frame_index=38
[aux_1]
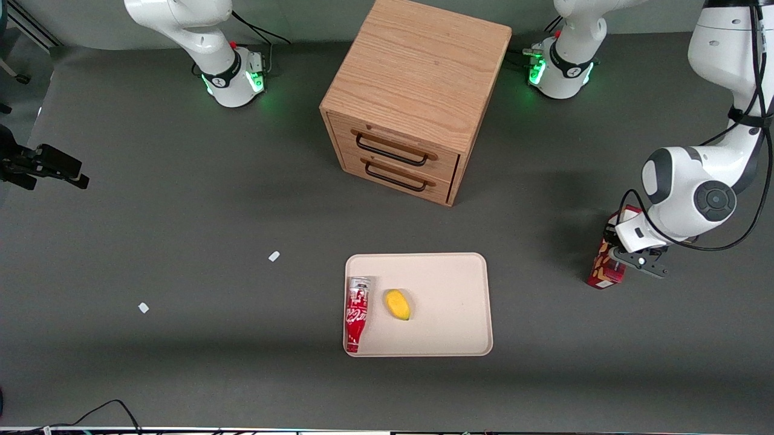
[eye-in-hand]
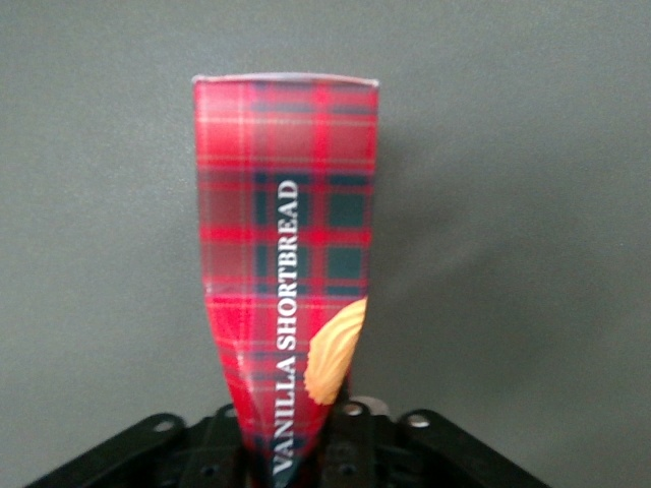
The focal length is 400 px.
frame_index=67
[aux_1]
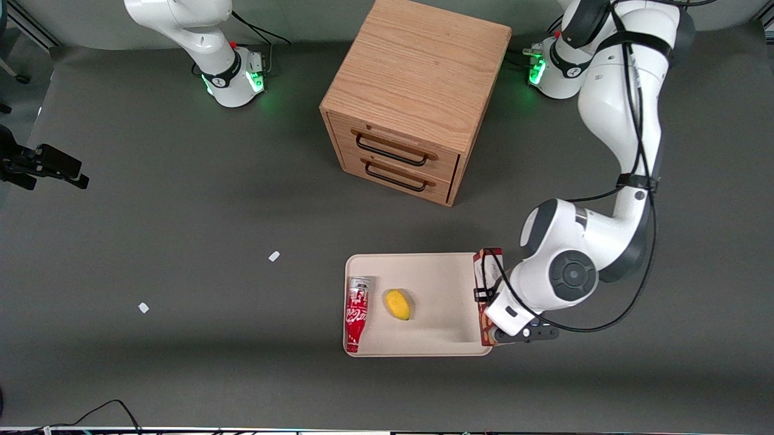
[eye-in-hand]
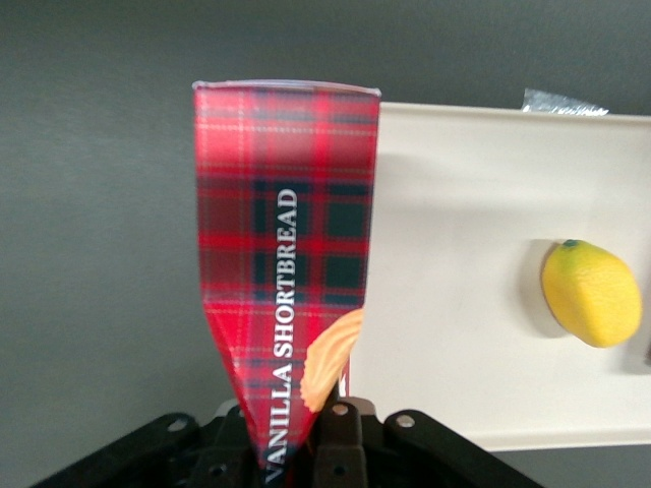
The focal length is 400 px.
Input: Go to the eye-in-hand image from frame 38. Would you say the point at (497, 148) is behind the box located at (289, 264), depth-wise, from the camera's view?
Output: yes
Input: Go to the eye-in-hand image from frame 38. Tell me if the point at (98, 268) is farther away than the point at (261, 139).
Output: yes
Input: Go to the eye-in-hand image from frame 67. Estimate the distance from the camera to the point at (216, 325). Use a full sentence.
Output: The camera is separated from the point at (216, 325) by 9.3 centimetres.
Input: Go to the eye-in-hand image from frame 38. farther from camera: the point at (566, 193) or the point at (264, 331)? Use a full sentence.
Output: Between the point at (566, 193) and the point at (264, 331), the more distant from the lens is the point at (566, 193).
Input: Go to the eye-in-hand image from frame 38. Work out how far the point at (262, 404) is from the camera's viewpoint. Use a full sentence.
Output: The camera sees the point at (262, 404) at a depth of 9.8 centimetres.
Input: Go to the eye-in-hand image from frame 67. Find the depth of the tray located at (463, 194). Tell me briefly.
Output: The depth of the tray located at (463, 194) is 28.8 centimetres.
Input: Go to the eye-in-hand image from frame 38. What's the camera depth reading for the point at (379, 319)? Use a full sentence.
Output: The photo places the point at (379, 319) at a depth of 20.2 centimetres.
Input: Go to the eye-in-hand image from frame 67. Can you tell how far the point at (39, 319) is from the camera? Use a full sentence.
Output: The camera is separated from the point at (39, 319) by 27.4 centimetres.
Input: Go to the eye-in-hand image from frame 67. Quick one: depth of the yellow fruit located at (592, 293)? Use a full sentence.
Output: Relative to the camera, the yellow fruit located at (592, 293) sits at a depth of 27.0 centimetres.
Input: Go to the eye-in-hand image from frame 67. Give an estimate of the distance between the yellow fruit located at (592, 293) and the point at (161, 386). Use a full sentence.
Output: Taking depth into account, the yellow fruit located at (592, 293) and the point at (161, 386) are 31.6 centimetres apart.
